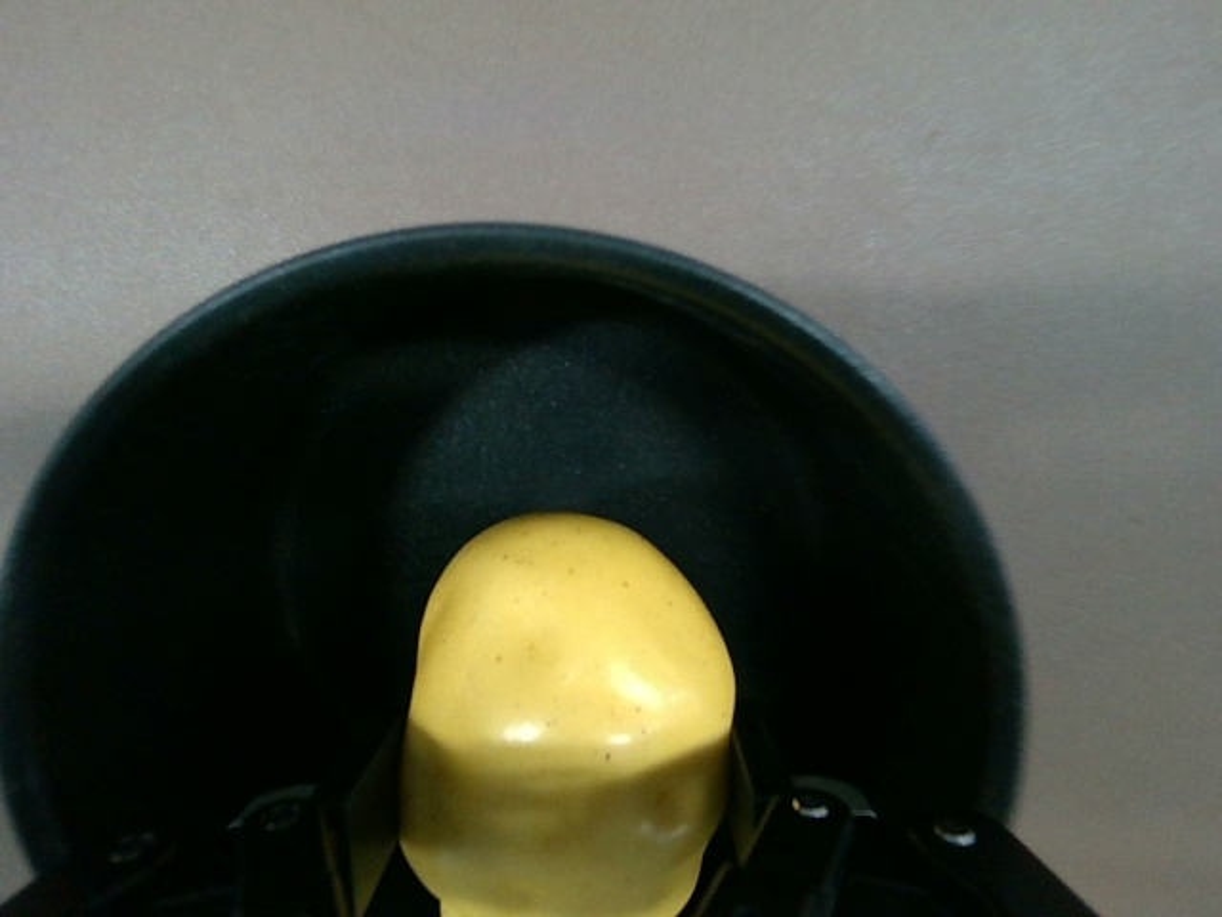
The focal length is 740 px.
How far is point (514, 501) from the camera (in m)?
0.192
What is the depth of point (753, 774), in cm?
12.4
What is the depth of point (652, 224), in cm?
18.4
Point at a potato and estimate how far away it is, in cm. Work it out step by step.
Pixel: (569, 717)
Edge pixels: (409, 715), (734, 715)
Apparent size = 734 - 409 = 325 px
Real size ≈ 6.0 cm
Distance from the camera = focal length * real size / apparent size = 740 * 6.0 / 325 = 13.7 cm
